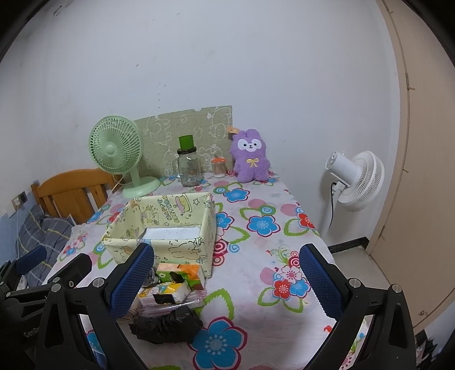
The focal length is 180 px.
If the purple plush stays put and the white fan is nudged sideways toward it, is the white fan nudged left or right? Left
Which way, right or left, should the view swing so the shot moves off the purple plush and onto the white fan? Right
